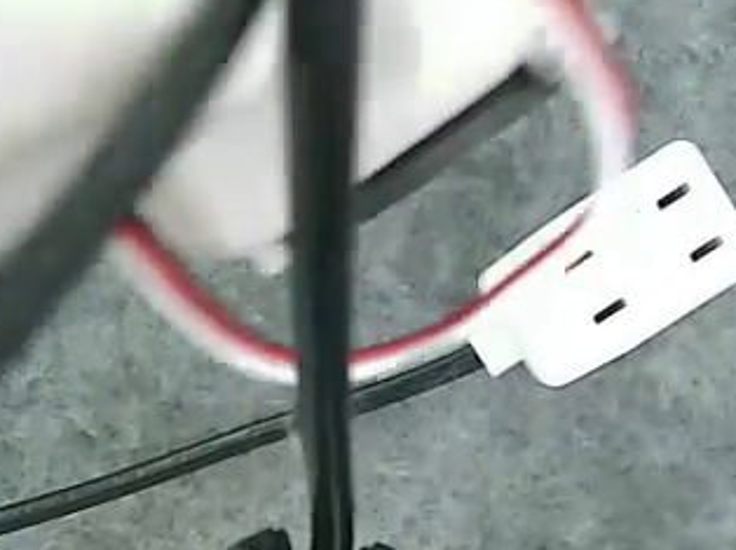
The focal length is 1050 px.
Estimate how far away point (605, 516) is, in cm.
22.6
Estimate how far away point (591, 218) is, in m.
0.208
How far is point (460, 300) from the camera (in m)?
0.222
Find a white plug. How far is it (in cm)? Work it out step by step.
Location: (666, 242)
Edge pixels: (481, 356), (727, 197)
Span in the image = √((727 − 481)² + (356 − 197)²) = 293 px
Actual span ≈ 5.7 cm
Distance from the camera = focal length × actual span ÷ span in the image = 1050 × 5.7 ÷ 293 = 20.4 cm
